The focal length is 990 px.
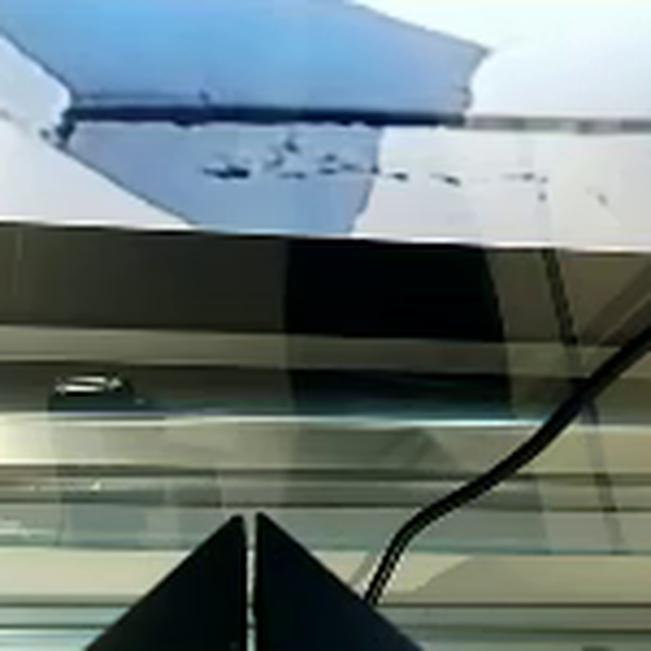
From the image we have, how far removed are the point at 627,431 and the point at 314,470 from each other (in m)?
0.142

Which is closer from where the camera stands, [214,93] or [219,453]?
[214,93]

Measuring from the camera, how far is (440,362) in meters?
0.476

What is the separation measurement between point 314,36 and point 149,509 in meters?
0.306

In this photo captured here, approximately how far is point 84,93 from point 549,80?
8.0cm

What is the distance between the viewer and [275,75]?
0.170 meters

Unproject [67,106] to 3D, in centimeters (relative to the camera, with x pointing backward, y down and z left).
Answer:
(-17.5, -3.9, 4.5)

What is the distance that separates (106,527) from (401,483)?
13.7 centimetres

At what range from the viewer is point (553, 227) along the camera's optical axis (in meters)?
0.214

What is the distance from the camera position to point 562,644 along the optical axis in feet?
1.656

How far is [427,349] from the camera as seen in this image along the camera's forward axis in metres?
0.478

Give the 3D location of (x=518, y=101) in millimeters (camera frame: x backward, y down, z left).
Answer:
(-184, -39, -33)

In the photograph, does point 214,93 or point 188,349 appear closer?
point 214,93

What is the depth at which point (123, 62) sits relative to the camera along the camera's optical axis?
6.51 inches

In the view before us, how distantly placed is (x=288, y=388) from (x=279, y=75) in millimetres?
290

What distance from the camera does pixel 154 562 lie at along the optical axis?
426mm

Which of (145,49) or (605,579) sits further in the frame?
(605,579)

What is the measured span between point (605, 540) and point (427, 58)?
13.53 inches

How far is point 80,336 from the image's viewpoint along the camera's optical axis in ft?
1.437

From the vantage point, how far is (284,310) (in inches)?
18.17

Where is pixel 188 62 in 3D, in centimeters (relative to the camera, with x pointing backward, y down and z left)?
(-16.5, -4.3, 2.2)
